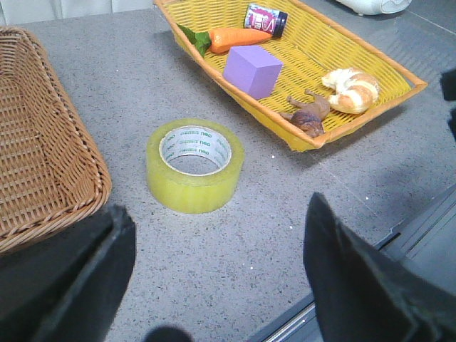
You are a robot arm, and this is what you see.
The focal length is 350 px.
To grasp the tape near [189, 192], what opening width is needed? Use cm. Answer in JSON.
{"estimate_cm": 10.2}
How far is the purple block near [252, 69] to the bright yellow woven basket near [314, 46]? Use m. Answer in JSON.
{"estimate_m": 0.232}
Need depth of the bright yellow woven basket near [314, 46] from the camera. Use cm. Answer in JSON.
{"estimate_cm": 66.9}
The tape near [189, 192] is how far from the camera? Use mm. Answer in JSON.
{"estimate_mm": 365}
